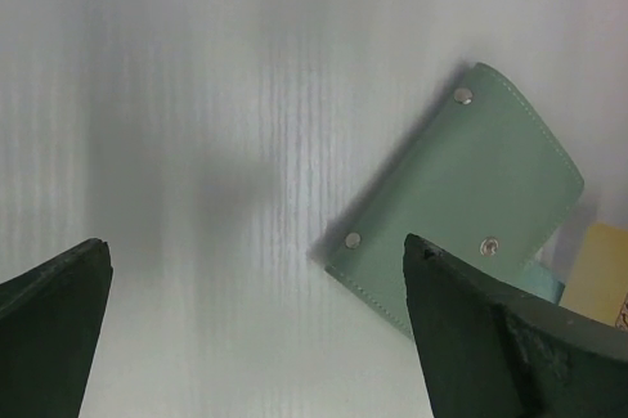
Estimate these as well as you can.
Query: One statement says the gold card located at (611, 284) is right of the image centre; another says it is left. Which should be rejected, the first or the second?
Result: the second
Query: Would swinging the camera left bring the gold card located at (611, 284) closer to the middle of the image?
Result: no
